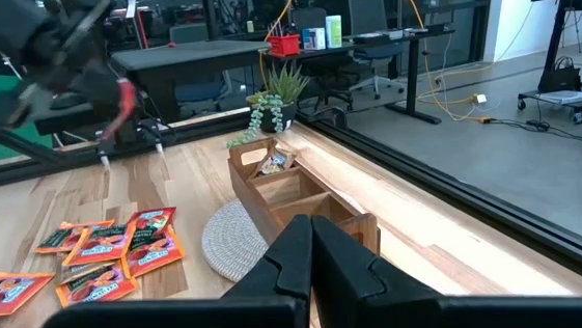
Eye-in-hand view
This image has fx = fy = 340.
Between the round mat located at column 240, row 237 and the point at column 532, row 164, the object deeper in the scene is the point at column 532, row 164.
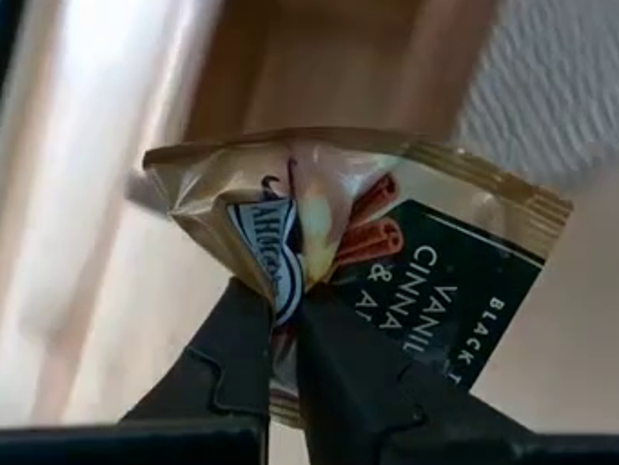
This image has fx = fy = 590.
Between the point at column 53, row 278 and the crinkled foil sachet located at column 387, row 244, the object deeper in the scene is the point at column 53, row 278.
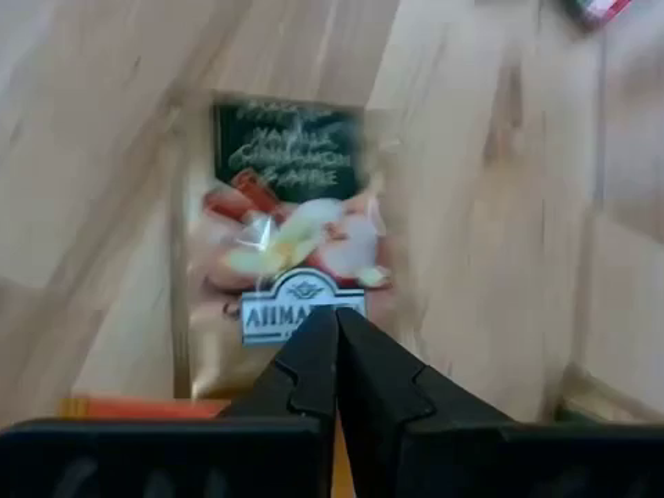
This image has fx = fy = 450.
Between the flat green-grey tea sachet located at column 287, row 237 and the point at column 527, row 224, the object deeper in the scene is the point at column 527, row 224.
